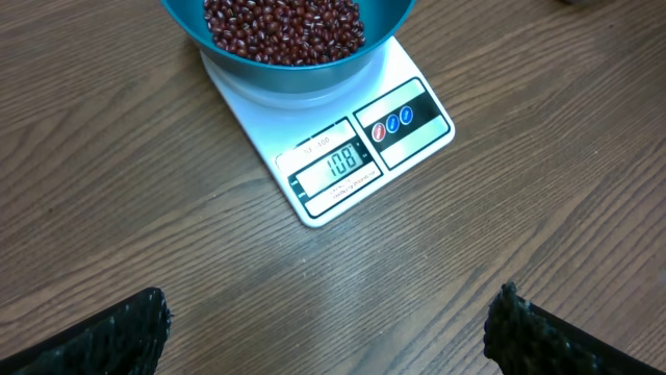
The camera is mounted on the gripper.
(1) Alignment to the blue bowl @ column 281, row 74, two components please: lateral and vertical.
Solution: 31mm left and 45mm up
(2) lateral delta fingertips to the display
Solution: 5mm right
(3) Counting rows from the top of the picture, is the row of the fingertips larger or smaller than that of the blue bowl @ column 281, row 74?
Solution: Larger
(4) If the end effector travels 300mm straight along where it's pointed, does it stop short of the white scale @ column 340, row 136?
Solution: No
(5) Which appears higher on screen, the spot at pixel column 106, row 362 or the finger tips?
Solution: The finger tips
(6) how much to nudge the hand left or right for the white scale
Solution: 5mm right
